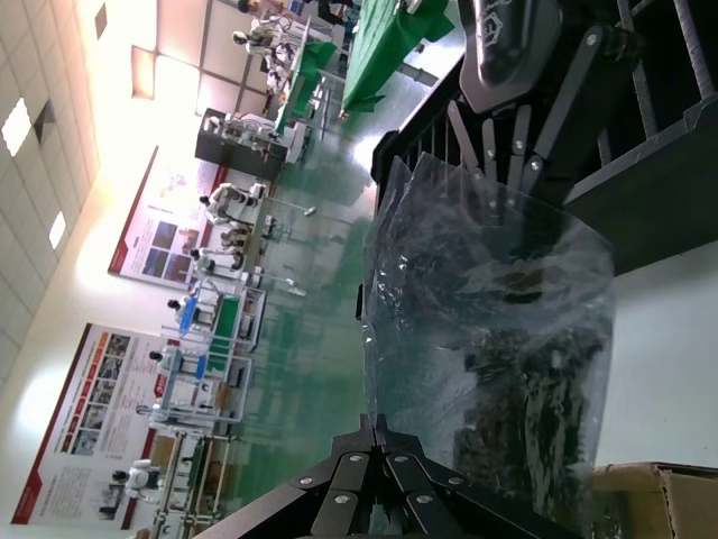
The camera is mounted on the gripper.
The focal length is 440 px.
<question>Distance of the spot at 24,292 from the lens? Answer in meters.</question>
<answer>6.25 metres.</answer>
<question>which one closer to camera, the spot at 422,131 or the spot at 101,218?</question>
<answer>The spot at 422,131.</answer>
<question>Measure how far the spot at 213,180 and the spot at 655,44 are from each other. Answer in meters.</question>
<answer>9.05 metres.</answer>
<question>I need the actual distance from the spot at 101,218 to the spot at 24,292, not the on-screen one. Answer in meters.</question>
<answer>1.93 metres.</answer>
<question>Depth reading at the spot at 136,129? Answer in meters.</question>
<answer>8.43 metres.</answer>
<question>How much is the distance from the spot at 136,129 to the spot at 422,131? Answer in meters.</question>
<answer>9.18 metres.</answer>
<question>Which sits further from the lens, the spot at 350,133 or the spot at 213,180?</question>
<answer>The spot at 213,180.</answer>
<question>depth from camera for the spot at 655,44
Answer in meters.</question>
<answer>0.39 metres.</answer>
